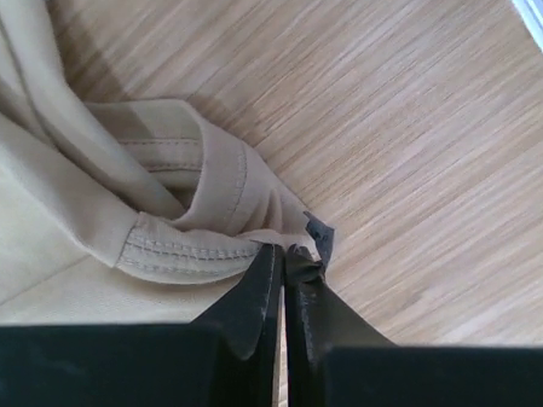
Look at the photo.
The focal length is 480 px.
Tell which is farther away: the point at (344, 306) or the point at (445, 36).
The point at (445, 36)
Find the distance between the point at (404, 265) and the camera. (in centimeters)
Around 17.9 centimeters
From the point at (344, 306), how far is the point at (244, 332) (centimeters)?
Around 2.5 centimeters
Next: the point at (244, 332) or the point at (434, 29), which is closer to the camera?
The point at (244, 332)
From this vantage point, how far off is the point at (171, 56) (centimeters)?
Around 15.3 centimeters
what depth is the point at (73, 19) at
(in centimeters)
Around 15.0 centimeters
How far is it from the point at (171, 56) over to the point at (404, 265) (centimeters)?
Around 11.2 centimeters
